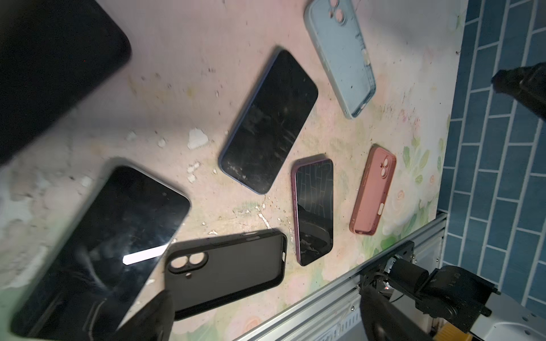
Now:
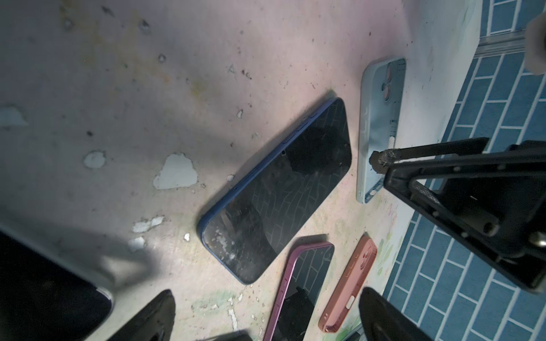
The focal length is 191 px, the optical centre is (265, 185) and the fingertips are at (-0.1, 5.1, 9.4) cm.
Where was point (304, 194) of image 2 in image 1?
[282, 127]
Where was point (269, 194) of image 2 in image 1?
[253, 134]
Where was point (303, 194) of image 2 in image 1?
[281, 127]
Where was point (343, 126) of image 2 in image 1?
[295, 67]
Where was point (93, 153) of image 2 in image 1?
[160, 140]
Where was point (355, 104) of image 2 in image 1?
[307, 42]
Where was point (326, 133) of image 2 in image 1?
[280, 78]
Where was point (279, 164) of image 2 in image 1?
[253, 113]
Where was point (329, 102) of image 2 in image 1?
[276, 56]
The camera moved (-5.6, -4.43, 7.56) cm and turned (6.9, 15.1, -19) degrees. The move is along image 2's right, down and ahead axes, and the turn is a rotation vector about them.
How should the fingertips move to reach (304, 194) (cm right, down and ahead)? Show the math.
Same point in image 1: (282, 127)
Lens distortion: small
With the camera's turn undone = (282, 127) rotated by (-6.9, -15.1, 19) degrees = (246, 151)
Shift in x = 246 - 304 = -58 px
Pixels from centre = 246 - 265 = -19 px
Depth = (focal length · move right - pixels from centre · move ahead) / shift = (191 · (-5.6) - (-19) · 7.56) / (-58) = (-1069.6 - (-143.64)) / (-58) = -925.96 / (-58) = 16.0 cm
Right of the camera = (x - centre x) · depth / focal length = (304 - 265) · 16.0 / 191 = 3.3 cm
Down from the camera = (y - centre y) · depth / focal length = (194 - 185) · 16.0 / 191 = 0.8 cm
From the fingertips = (right, down, depth) - fingertips = (3.3, 0.8, 16.0) - (-0.1, 5.1, 9.4) = (3.4, -4.3, 6.6) cm
Between the fingers? no
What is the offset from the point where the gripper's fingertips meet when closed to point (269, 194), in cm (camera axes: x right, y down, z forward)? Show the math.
Same point in image 1: (253, 134)
Lens distortion: small
With the camera's turn undone = (253, 134) rotated by (-6.9, -15.1, 19) degrees = (217, 147)
Shift in x = 217 - 269 = -52 px
Pixels from centre = 217 - 265 = -48 px
Depth = (focal length · move right - pixels from centre · move ahead) / shift = (191 · (-5.6) - (-48) · 7.56) / (-52) = (-1069.6 - (-362.88)) / (-52) = -706.72 / (-52) = 13.6 cm
Right of the camera = (x - centre x) · depth / focal length = (269 - 265) · 13.6 / 191 = 0.3 cm
Down from the camera = (y - centre y) · depth / focal length = (194 - 185) · 13.6 / 191 = 0.6 cm
From the fingertips = (right, down, depth) - fingertips = (0.3, 0.6, 13.6) - (-0.1, 5.1, 9.4) = (0.4, -4.5, 4.2) cm
Between the fingers? no
